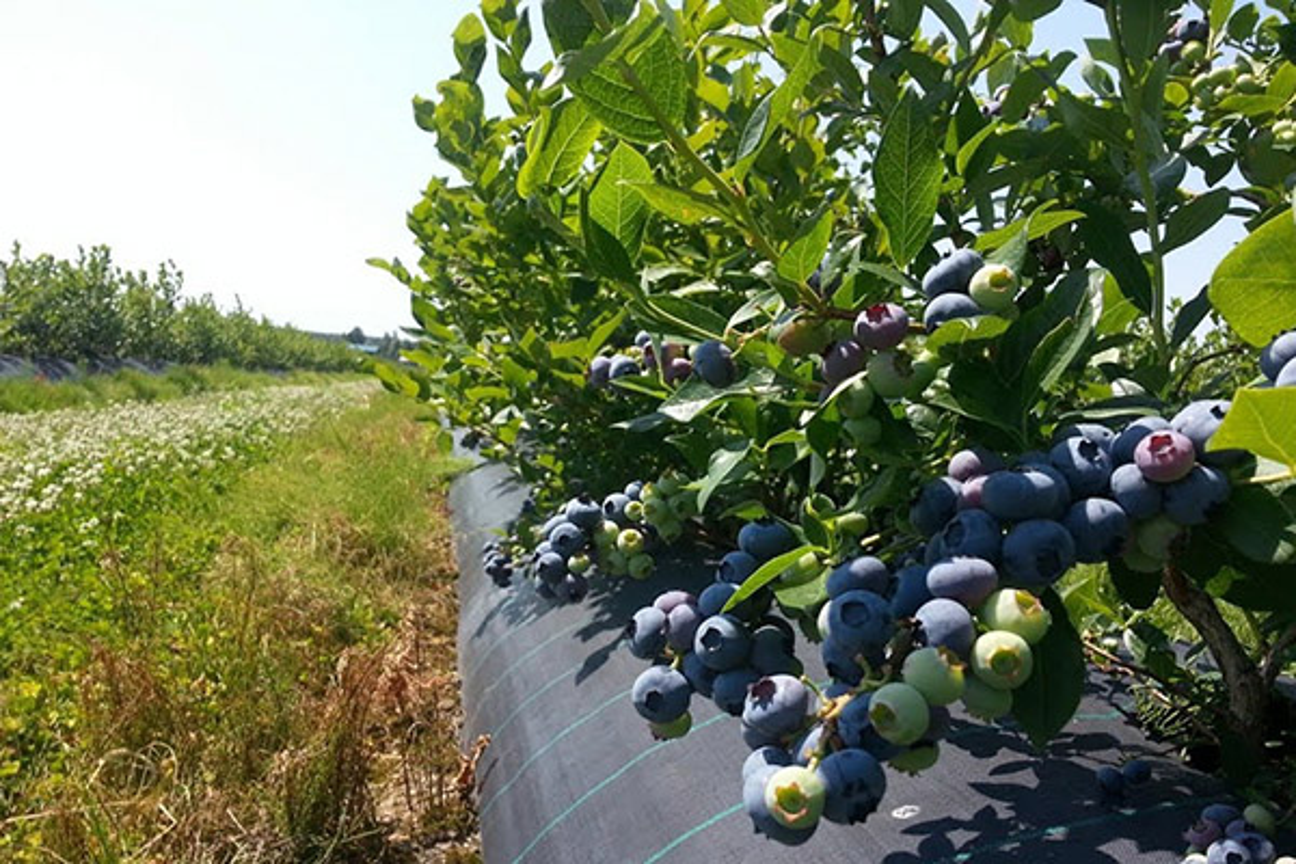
Seen from the camera, the cluster of blueberries at (865, 664) lies at a depth of 26.6 cm.
In camera coordinates, the blueberry at (1037, 554) has a depth of 25.7 cm.
Comparing how far the spot at pixel (1234, 294) and the green leaf at (908, 180) are from the camera, the nearer is the spot at pixel (1234, 294).
The distance from the camera to the spot at pixel (882, 623) comes out to 26.8 cm.
From the lens, the spot at pixel (891, 621) is about 27.0 cm away.
